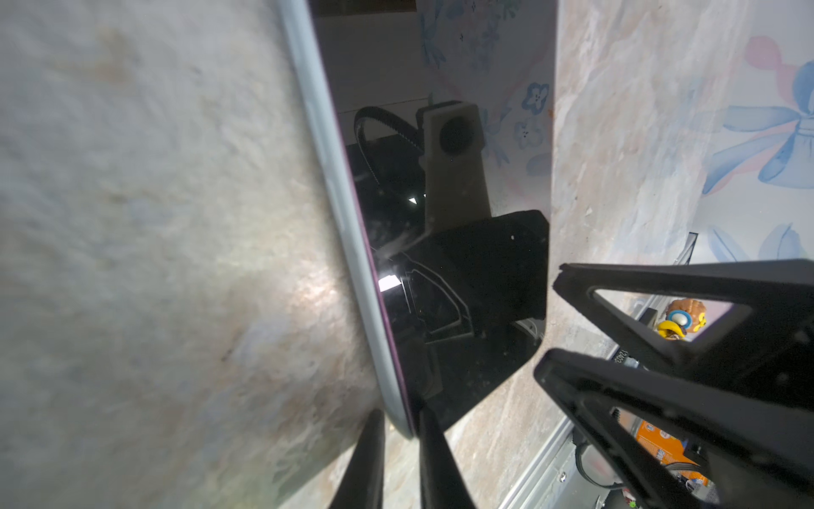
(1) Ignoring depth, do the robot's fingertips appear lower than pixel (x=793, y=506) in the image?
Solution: no
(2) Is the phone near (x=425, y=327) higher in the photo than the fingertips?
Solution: yes
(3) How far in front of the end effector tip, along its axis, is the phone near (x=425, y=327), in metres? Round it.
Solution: 0.01 m
